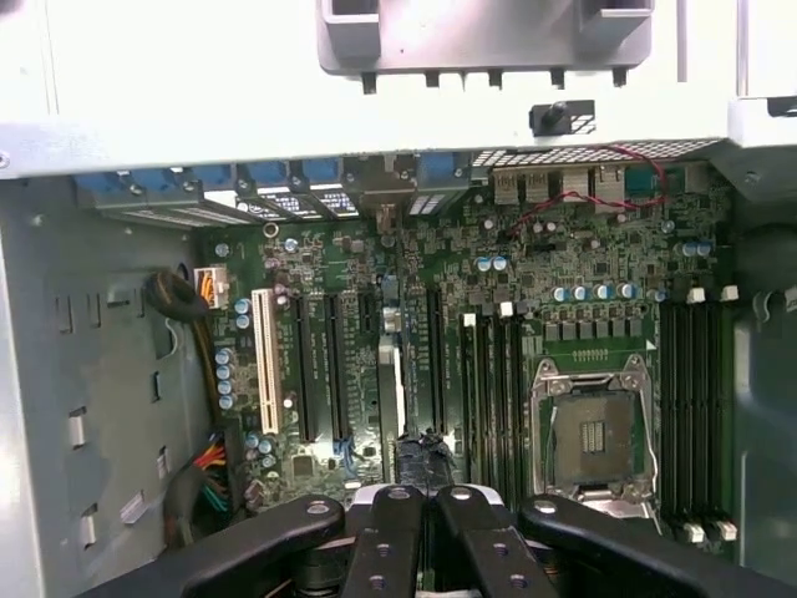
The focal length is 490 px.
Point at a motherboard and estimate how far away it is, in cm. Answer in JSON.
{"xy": [552, 349], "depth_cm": 30.2}
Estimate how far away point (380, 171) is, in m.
0.18
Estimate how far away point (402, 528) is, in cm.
9.2
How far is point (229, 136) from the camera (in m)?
0.14
